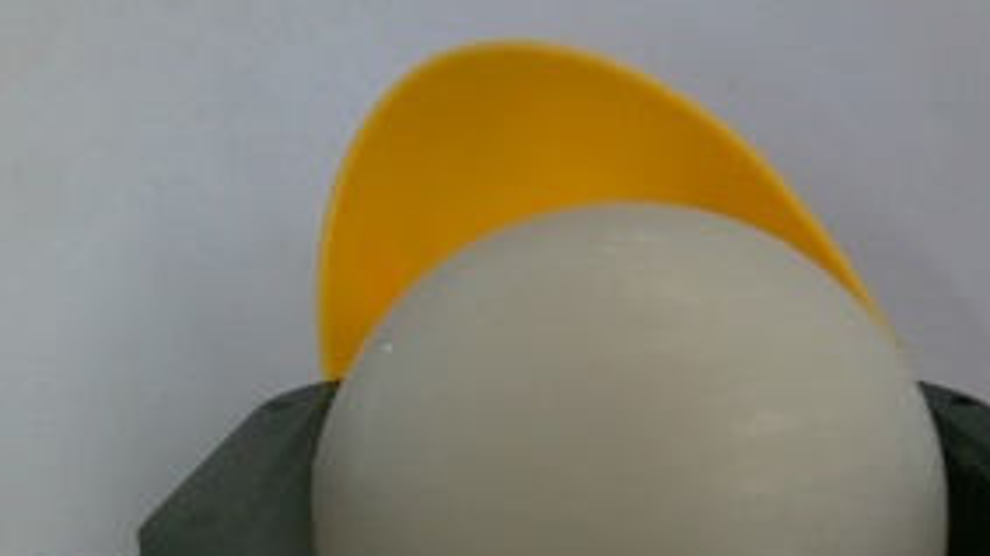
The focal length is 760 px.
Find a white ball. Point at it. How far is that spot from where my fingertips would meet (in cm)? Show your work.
Where the fingertips would meet: pixel (604, 424), depth ≈ 11.2 cm
White ball: pixel (631, 505), depth ≈ 6.1 cm
Ahead = object depth - fingertip depth = 6.1 - 11.2 = -5.1 cm
Right of the fingertips ≈ -0.2 cm
Down from the fingertips ≈ 0.3 cm
Distance = sqrt(ahead^2 + right^2 + down^2) = sqrt((-5.1)^2 + (-0.2)^2 + 0.3^2) = 5.1 cm
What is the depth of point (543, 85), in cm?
11.4
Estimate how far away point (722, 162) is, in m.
0.111
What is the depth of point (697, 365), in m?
0.062
